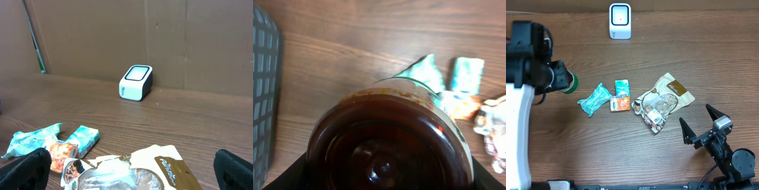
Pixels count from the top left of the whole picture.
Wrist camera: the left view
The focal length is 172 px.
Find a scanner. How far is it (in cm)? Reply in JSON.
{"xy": [136, 83], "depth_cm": 56.3}
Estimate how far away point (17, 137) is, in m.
0.388
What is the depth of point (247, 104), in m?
0.495
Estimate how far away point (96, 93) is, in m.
0.661
